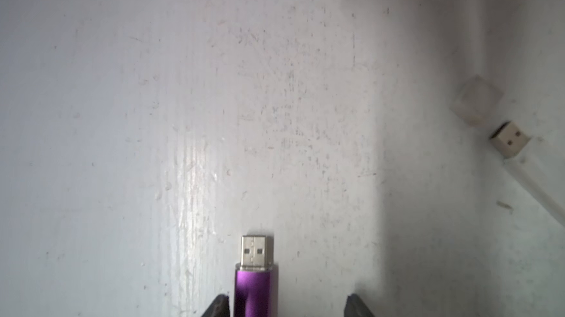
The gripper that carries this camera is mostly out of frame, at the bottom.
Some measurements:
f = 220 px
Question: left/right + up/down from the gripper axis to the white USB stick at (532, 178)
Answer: Right: 116 mm, up: 43 mm

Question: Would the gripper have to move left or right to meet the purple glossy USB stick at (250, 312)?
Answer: Left

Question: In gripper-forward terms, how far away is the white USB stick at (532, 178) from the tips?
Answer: 32 mm

